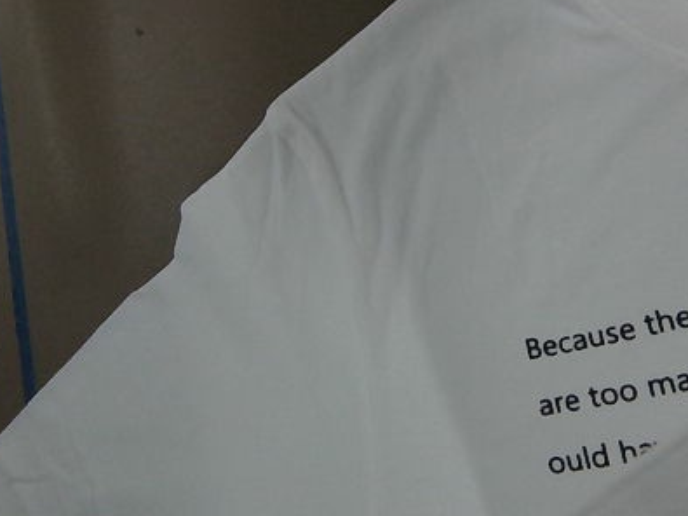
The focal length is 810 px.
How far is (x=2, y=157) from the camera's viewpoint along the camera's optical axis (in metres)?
0.512

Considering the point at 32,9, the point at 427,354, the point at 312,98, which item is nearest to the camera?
the point at 427,354

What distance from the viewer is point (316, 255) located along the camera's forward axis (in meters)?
0.389

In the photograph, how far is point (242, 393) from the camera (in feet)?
1.341

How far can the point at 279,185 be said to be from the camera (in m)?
0.403

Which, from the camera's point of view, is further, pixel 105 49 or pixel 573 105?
pixel 105 49

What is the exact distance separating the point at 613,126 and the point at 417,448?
0.529 ft

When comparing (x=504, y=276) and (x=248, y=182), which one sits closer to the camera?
(x=504, y=276)

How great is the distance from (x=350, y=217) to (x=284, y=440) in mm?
110

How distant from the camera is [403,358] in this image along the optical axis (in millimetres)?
362

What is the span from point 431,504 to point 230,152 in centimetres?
19.8

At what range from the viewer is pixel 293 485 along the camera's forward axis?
0.391m

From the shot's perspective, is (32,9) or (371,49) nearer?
(371,49)

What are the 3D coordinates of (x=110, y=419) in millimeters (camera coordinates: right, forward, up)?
(-124, 454, -85)

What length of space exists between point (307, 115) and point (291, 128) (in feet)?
0.035

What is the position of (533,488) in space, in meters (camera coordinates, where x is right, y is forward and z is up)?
(0.077, 0.328, -0.093)

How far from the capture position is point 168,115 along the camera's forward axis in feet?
1.453

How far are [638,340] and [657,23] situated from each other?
0.127 meters

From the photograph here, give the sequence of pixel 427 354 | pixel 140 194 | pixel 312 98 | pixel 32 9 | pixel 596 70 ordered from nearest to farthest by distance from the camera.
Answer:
1. pixel 596 70
2. pixel 427 354
3. pixel 312 98
4. pixel 140 194
5. pixel 32 9

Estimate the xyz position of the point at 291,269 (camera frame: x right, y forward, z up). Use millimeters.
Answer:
(-25, 397, -5)

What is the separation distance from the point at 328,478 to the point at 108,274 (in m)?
0.173

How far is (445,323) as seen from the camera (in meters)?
0.352

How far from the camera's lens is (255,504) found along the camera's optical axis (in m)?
0.402
